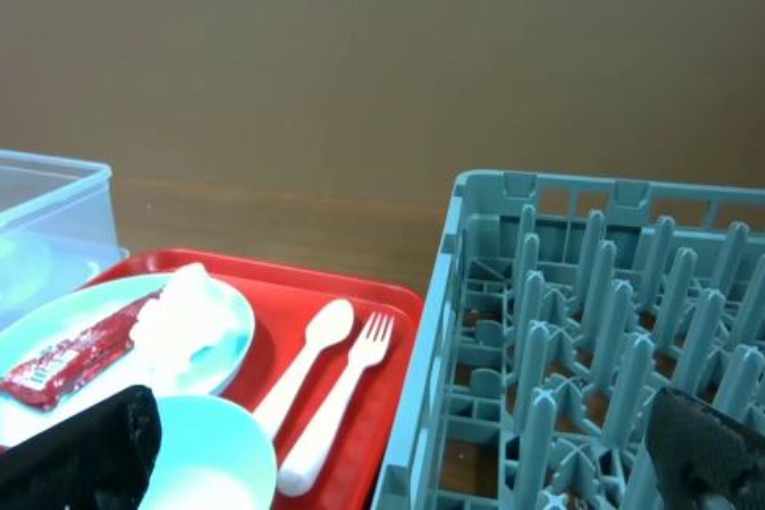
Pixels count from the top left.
Operator: Would a small rightward step of the gripper, as seen by the wrist camera, shrink its side-to-side gap to the red sachet wrapper at 54,374?
Robot: no
Operator: Where should a robot be, right or left of the red sachet wrapper at 54,374, to push it away from the side edge of the picture it's nearest?
Robot: left
Operator: Is the horizontal gap from the small pale blue bowl at 216,464 to the right edge bigger than half the image width?
Robot: yes
